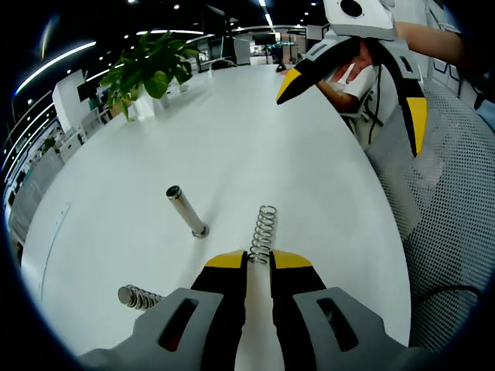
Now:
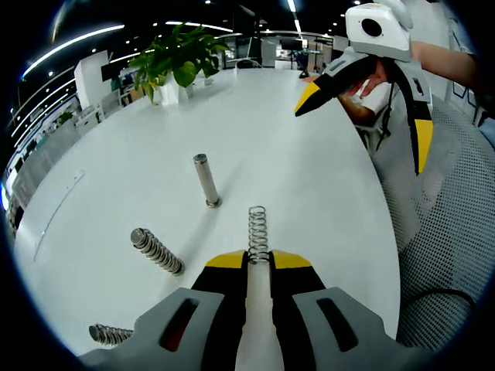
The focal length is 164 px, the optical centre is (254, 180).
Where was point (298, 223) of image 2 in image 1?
[295, 242]
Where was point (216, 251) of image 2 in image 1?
hidden
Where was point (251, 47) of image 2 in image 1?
[224, 47]
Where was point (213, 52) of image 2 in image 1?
[185, 58]
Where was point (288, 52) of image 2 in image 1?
[262, 47]
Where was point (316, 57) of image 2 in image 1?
[291, 49]
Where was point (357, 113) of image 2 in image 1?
[340, 100]
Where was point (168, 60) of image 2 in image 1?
[138, 73]
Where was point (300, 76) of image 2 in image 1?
[277, 70]
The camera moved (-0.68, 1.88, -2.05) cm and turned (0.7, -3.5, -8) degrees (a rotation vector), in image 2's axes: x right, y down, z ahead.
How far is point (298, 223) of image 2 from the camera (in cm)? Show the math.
Same point in image 1: (295, 242)
Lens distortion: too large to triangulate
Depth by eye ≈ 14.7 cm
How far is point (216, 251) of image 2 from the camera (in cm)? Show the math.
Same point in image 1: hidden, so can't triangulate
Depth by eye ≈ 13.0 cm
